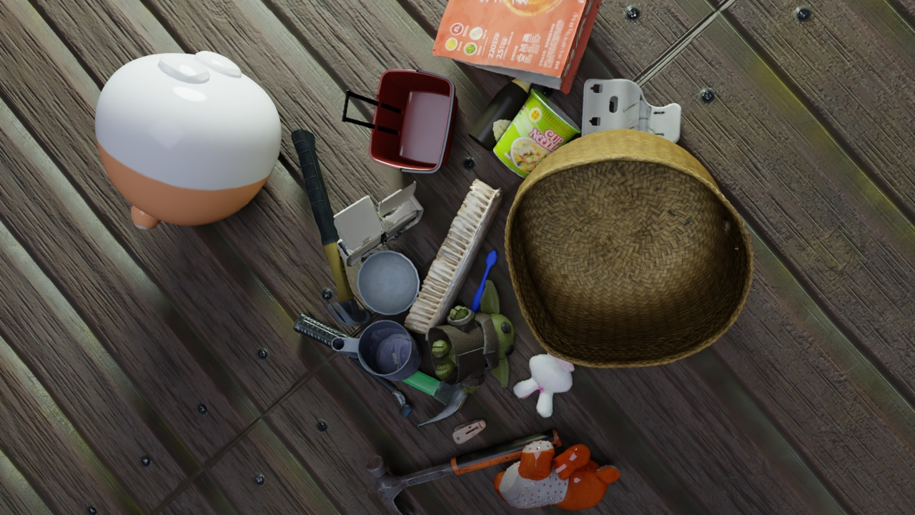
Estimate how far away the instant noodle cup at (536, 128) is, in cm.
99.0
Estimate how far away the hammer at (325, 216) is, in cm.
107.1
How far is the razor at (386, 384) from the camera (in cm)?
111.8
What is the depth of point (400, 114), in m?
0.904
